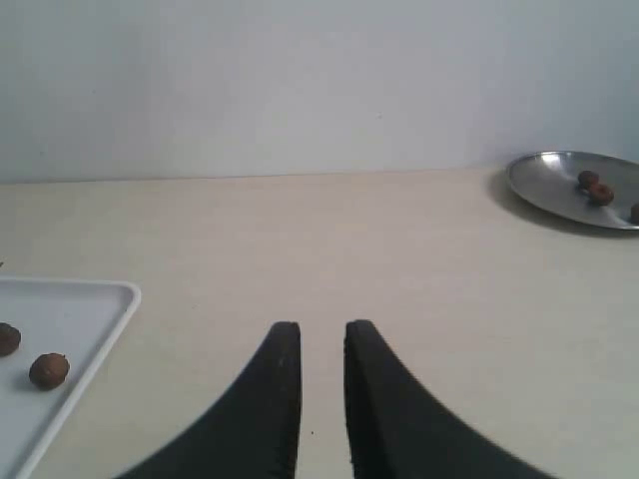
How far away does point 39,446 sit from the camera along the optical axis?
318mm

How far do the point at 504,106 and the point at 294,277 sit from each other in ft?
1.224

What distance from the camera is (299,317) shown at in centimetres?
42.7

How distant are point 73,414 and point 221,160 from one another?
404mm

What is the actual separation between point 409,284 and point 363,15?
31.9 centimetres

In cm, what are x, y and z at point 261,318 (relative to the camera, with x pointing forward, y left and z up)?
(42.7, 4.9, -8.6)

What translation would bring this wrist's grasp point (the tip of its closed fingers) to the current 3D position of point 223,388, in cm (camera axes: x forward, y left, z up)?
(24.2, 7.1, -9.0)

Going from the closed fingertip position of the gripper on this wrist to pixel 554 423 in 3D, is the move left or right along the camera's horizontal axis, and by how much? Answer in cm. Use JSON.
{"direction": "right", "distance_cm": 15.6}

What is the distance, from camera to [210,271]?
490 mm

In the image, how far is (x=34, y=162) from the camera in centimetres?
68.0

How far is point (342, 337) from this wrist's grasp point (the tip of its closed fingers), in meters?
0.292

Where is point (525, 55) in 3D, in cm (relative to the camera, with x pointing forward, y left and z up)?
(60.5, -25.3, 20.1)

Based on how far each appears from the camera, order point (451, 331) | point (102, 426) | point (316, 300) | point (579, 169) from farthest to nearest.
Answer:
point (579, 169) → point (316, 300) → point (451, 331) → point (102, 426)

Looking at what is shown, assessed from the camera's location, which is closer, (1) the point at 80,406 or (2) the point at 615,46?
(1) the point at 80,406

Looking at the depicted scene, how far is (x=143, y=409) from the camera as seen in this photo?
34.7cm

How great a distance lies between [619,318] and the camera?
0.419m

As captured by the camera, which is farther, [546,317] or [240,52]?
[240,52]

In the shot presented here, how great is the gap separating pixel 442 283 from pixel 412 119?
0.266 m

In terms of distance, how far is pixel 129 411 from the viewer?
0.346m

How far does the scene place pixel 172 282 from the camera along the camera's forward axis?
47.5cm

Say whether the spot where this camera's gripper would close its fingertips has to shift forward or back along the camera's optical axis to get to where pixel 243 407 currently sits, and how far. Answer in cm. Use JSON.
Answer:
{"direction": "back", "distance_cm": 4.1}

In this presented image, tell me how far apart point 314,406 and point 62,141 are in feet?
1.719

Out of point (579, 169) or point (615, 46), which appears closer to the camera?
point (615, 46)

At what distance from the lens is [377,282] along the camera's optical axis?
18.43 inches

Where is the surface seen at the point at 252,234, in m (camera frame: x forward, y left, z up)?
(0.552, 0.074, -0.016)

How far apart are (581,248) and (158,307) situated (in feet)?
1.387

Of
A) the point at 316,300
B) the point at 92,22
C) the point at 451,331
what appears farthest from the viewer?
the point at 92,22
